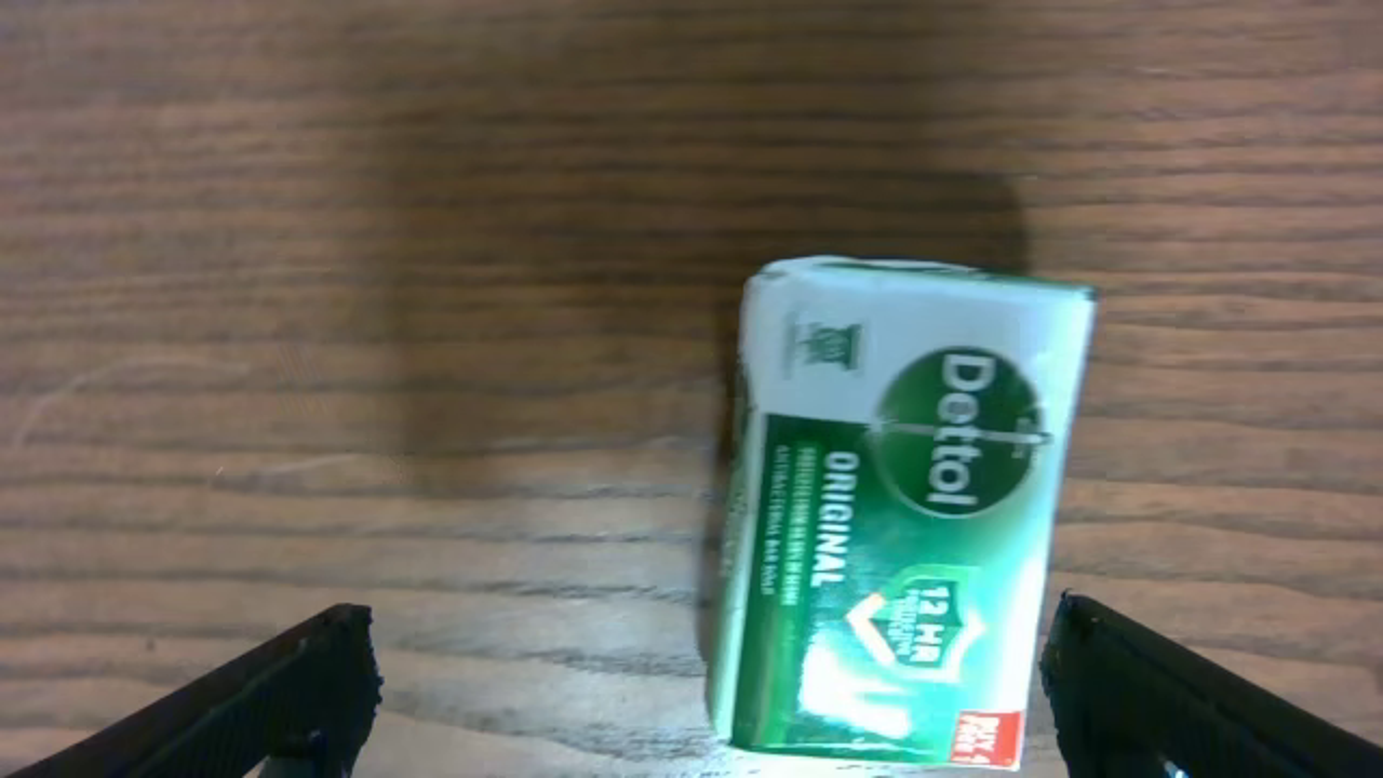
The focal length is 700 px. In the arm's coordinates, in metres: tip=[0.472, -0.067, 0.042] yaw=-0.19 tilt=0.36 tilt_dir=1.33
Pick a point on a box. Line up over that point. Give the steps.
Box: at (908, 508)
Spot straight below the gripper: (687, 533)
Error right in the picture: about 0.035 m
Error up in the picture: about 0.014 m
Picture right, in the arm's axes = (cos(yaw), sin(yaw)) = (cos(-0.19), sin(-0.19)) = (0.982, -0.189)
Picture up, in the arm's axes = (-sin(yaw), cos(yaw)) = (0.189, 0.982)
Move = error right * picture right + error up * picture up = 0.035 * (0.982, -0.189) + 0.014 * (0.189, 0.982) = (0.037, 0.007) m
Target = tip + move = (0.472, -0.067) + (0.037, 0.007) = (0.509, -0.060) m
Distance to move = sqrt(0.037^2 + 0.007^2) = 0.038 m
Lined up already (within 0.02 m)? 0.038 >= 0.02, so no
